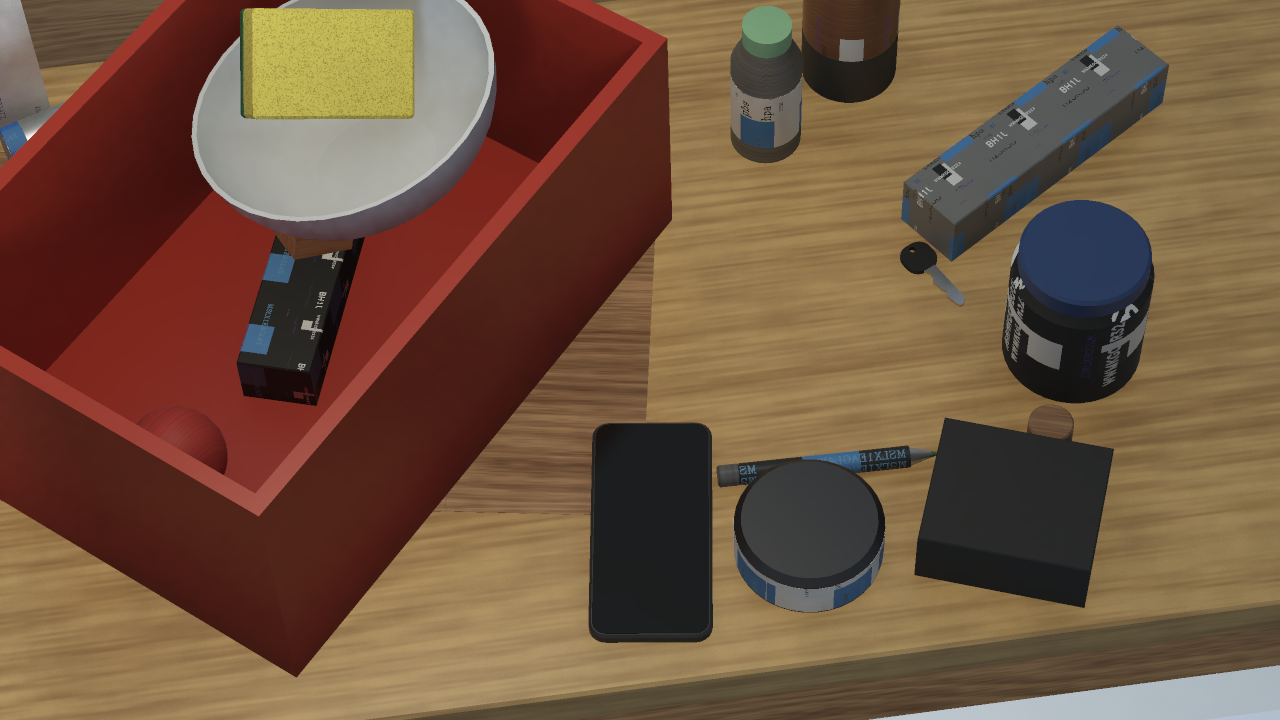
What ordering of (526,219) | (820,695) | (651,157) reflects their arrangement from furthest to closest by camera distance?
(820,695) → (651,157) → (526,219)

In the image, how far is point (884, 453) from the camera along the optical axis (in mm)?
1819

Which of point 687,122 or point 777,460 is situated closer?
point 777,460

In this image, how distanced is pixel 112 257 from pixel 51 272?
2.35 inches

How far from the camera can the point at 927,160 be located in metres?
1.956

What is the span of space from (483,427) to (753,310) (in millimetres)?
186

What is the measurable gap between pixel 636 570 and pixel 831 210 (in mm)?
286

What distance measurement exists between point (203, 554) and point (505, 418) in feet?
0.738

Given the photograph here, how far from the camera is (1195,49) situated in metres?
2.001

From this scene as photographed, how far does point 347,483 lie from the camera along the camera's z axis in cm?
169.6

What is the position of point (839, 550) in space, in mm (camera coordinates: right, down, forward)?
(111, 106, 1757)

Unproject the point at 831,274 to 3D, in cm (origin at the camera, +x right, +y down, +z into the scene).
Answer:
(11.6, -5.2, 190.8)

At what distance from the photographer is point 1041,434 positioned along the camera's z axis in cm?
180.4

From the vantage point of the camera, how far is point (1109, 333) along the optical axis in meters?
1.789

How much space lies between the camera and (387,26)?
5.970 feet

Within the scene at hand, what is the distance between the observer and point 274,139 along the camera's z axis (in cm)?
185.4

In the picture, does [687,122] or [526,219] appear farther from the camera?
[687,122]
